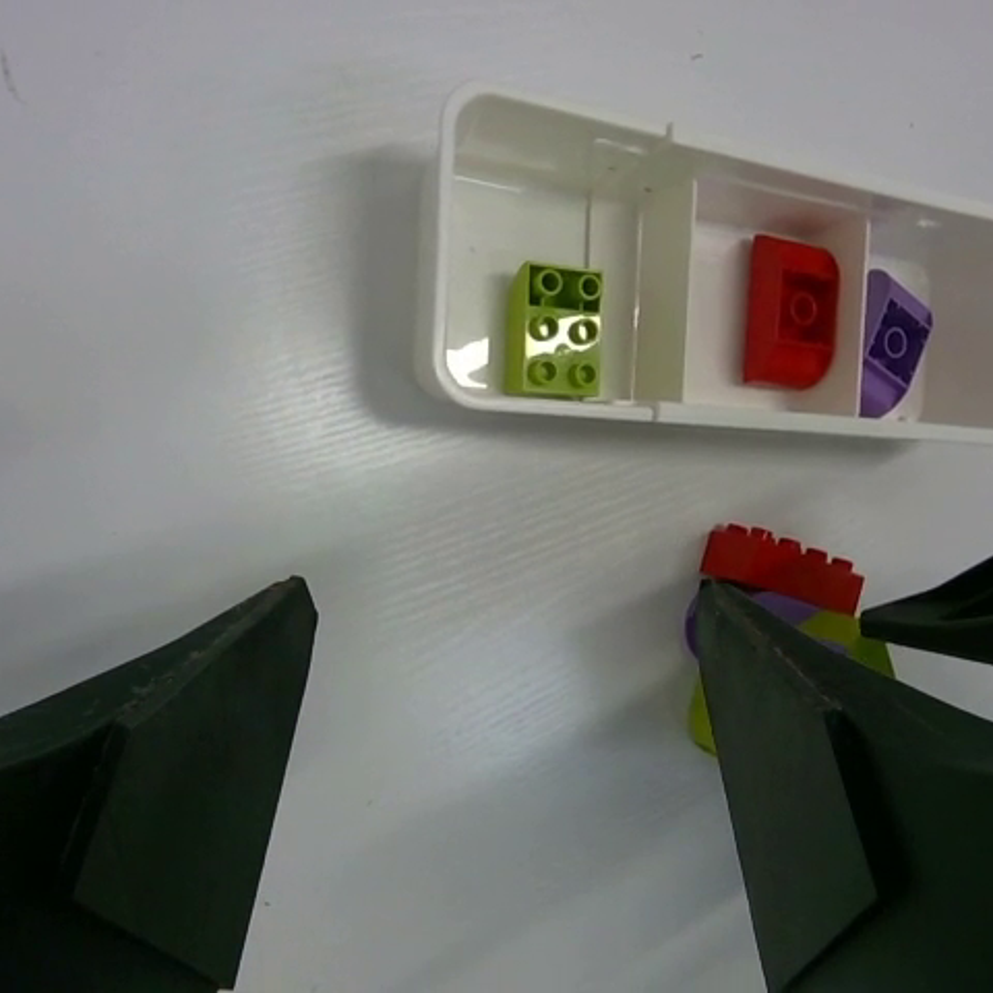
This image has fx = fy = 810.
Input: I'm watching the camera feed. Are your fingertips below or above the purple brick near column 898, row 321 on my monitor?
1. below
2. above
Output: 1
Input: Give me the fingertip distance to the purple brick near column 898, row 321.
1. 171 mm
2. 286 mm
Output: 2
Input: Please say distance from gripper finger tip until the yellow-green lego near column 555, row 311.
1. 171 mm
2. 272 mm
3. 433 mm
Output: 1
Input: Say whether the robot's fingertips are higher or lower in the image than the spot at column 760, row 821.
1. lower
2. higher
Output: 2
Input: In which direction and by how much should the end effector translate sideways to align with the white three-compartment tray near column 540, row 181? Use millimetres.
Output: 10 mm to the right
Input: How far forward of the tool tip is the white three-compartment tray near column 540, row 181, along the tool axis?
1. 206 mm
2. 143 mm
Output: 1
